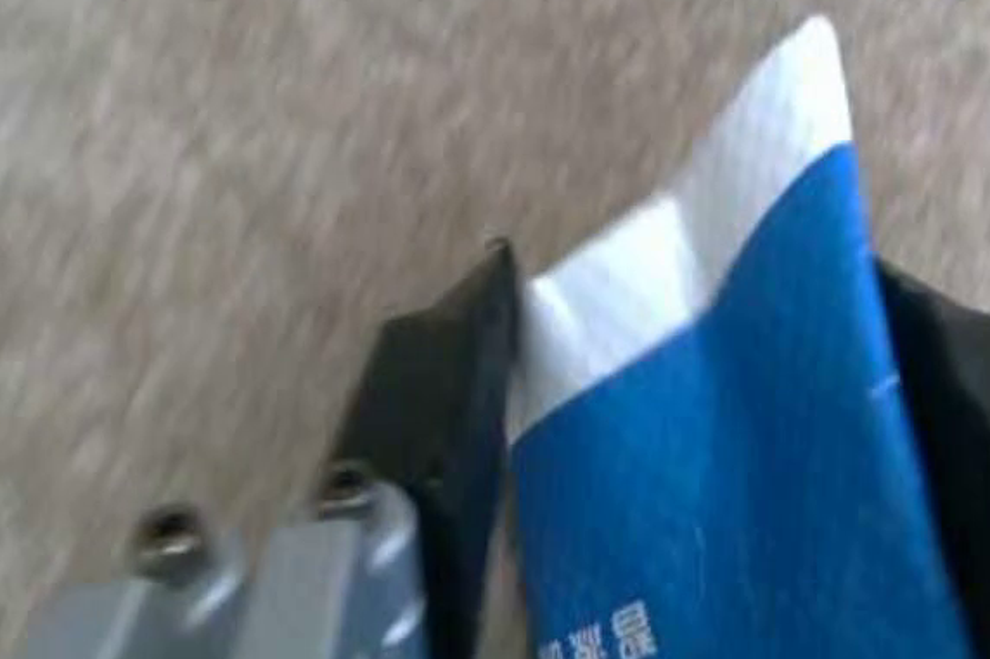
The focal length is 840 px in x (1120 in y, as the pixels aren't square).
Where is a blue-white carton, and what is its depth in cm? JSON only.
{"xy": [748, 564], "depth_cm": 10.6}
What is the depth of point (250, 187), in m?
0.138
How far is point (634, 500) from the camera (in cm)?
11.4
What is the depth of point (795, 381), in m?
0.108
